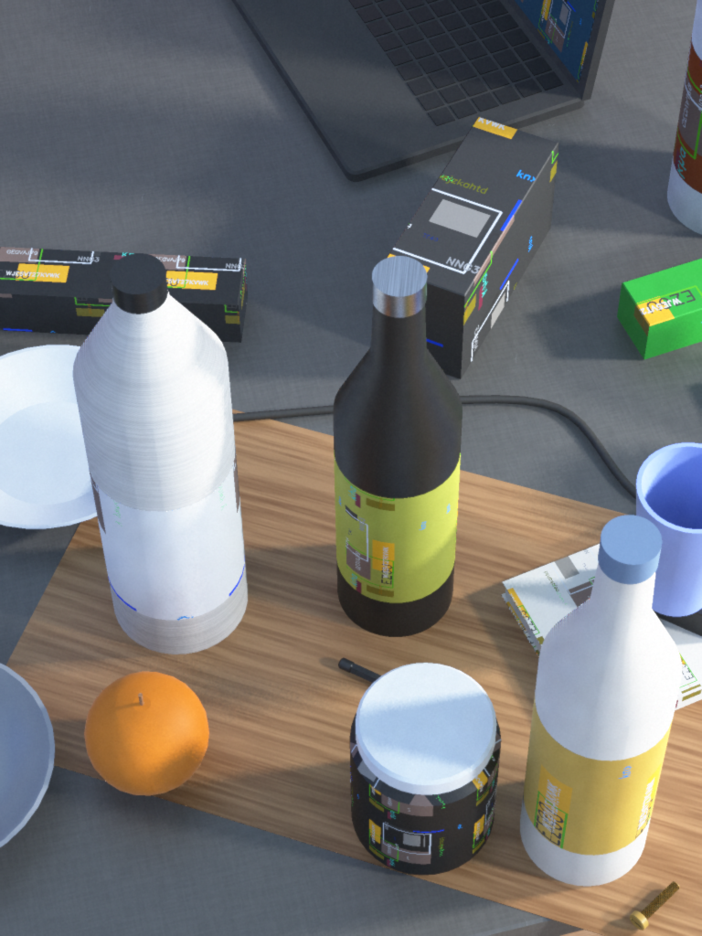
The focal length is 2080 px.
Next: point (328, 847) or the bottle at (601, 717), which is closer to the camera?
the bottle at (601, 717)
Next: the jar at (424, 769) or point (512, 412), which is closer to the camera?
the jar at (424, 769)
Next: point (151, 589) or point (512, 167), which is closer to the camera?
point (151, 589)
